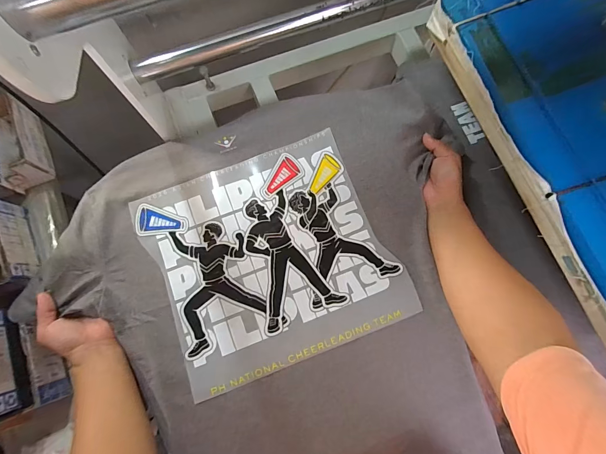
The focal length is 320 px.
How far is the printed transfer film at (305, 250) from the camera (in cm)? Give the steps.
Endpoints: (184, 365), (409, 274)
Actual span ≈ 35.5 cm
Span in pixels = √((409 - 184)² + (365 - 274)²) = 243 px
Distance from the camera = focal length × actual span / span in pixels = 320 × 35.5 / 243 = 46.7 cm
